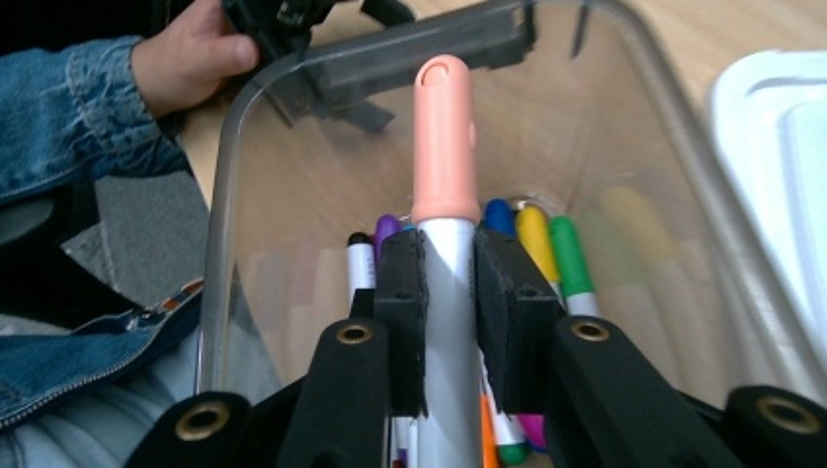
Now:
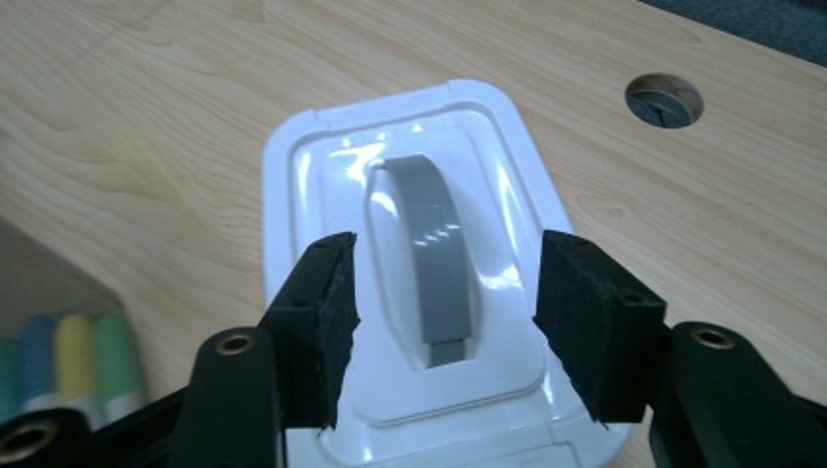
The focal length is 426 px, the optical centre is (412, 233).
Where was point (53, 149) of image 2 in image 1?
hidden
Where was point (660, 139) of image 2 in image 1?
out of view
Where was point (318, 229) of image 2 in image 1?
[784, 184]
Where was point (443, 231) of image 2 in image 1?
out of view
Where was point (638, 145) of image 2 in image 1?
out of view
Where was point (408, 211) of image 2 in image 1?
out of view
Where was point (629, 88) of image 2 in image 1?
out of view
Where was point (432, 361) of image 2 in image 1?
out of view
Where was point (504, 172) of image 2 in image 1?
out of view
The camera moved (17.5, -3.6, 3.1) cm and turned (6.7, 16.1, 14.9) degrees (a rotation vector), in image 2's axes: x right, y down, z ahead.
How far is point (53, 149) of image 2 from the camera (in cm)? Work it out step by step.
Same point in image 1: hidden, so can't triangulate
Estimated depth ~ 30.3 cm
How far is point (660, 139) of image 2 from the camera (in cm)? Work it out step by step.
Same point in image 1: out of view, so can't triangulate
Estimated depth ~ 26.8 cm
